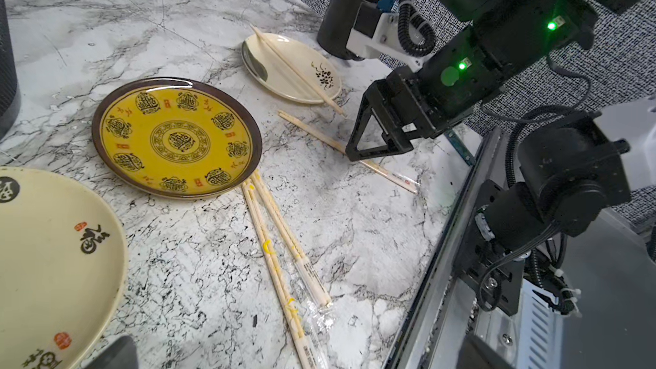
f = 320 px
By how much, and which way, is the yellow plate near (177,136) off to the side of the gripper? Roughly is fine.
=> 0.11 meters to the left
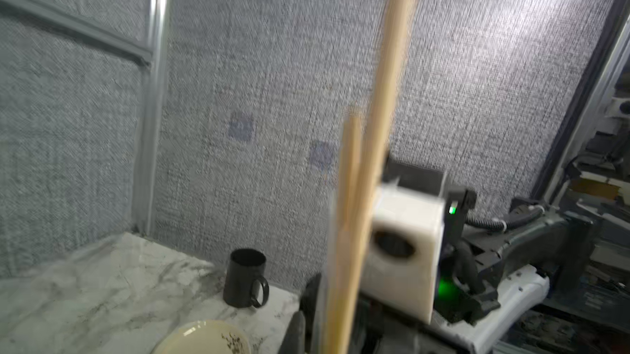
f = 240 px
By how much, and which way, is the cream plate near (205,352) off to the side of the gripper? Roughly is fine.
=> 0.17 meters to the left
